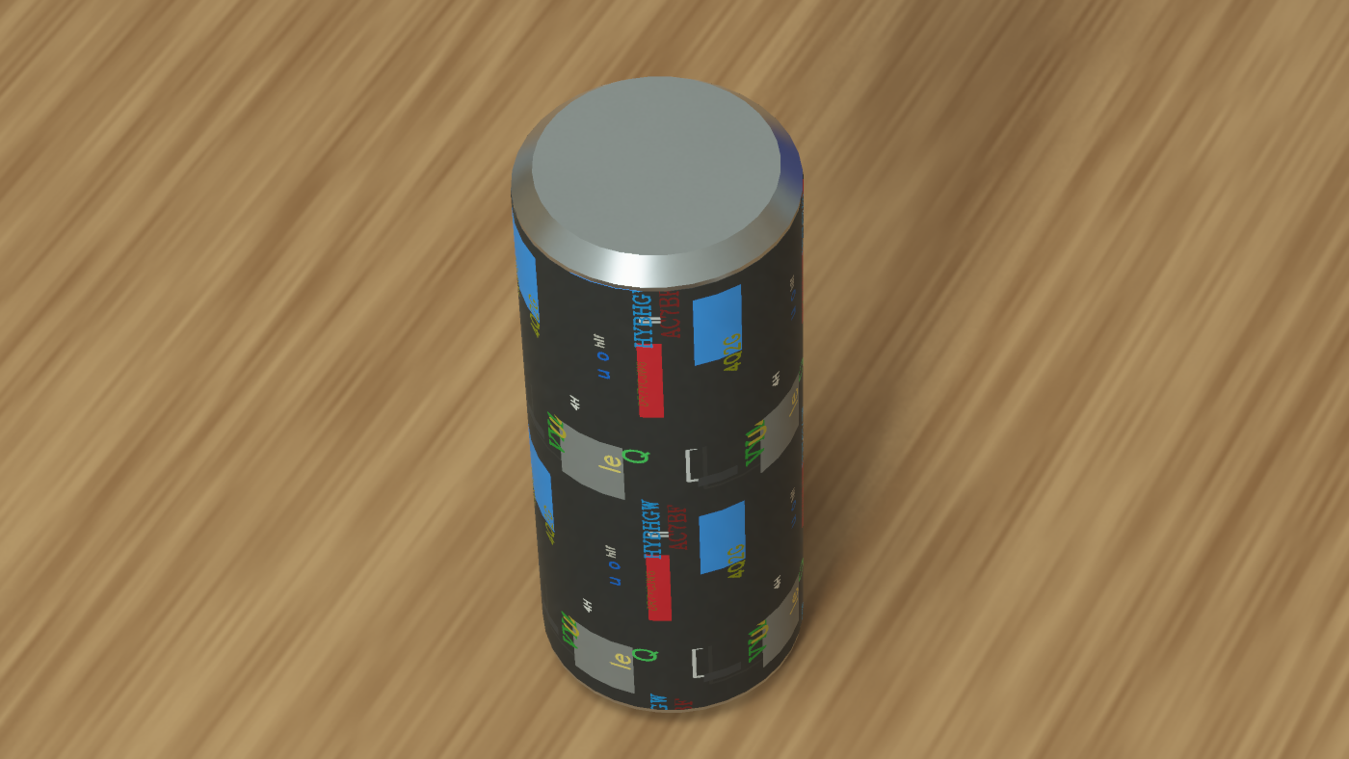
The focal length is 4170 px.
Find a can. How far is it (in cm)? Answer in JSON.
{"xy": [664, 387], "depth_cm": 75.8}
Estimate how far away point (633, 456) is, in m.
0.77
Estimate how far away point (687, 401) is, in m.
0.76
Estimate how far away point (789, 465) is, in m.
0.80
